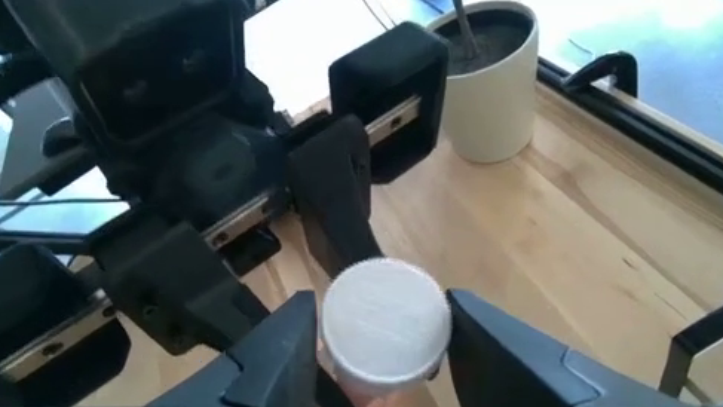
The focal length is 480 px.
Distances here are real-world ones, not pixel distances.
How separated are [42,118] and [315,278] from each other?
844 millimetres

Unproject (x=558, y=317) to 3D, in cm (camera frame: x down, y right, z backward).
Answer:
(10.2, 17.7, -43.2)

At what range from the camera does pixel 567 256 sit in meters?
0.468

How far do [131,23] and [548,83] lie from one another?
1.958 ft

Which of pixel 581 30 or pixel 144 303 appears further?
pixel 581 30

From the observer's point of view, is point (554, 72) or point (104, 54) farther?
point (554, 72)

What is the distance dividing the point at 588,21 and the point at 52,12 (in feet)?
7.740

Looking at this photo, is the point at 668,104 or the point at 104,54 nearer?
the point at 104,54

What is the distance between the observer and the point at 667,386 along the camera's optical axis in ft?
0.841

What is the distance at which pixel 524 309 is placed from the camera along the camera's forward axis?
448 millimetres

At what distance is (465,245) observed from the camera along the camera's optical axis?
517 mm

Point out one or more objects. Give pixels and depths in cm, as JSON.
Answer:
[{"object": "white cap", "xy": [380, 315], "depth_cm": 10.2}]

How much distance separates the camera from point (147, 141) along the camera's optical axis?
14.8 cm

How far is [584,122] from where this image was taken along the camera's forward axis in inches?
22.40

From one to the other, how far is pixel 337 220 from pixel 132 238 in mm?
62

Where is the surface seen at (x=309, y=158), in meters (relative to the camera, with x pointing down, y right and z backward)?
(-0.014, -0.017, -0.155)

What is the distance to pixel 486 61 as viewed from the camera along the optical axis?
20.58 inches

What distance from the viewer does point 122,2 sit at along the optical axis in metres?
0.115
